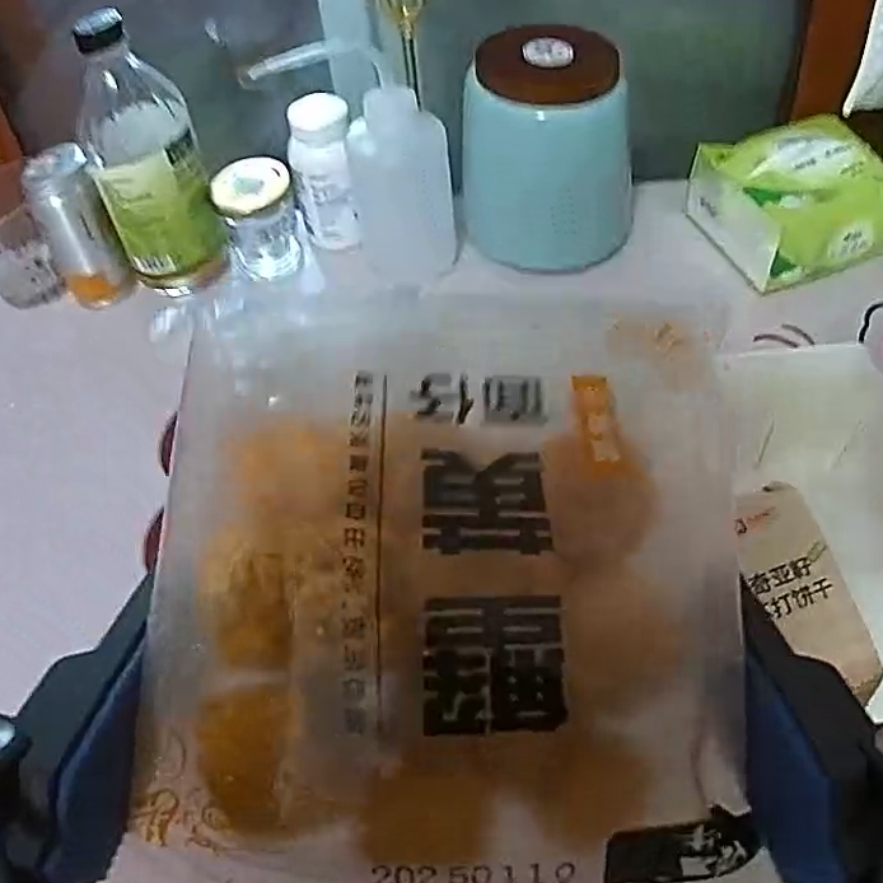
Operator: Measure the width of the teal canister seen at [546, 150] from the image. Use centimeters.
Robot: I'd estimate 10.2 centimeters.
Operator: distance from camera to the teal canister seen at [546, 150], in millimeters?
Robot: It's roughly 437 millimeters from the lens.
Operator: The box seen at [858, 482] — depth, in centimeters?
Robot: That's 38.2 centimeters.
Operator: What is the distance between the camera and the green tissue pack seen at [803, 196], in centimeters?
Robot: About 44.8 centimeters.
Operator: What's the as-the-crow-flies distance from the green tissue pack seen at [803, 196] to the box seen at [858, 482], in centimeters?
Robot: 18.4 centimeters or so.
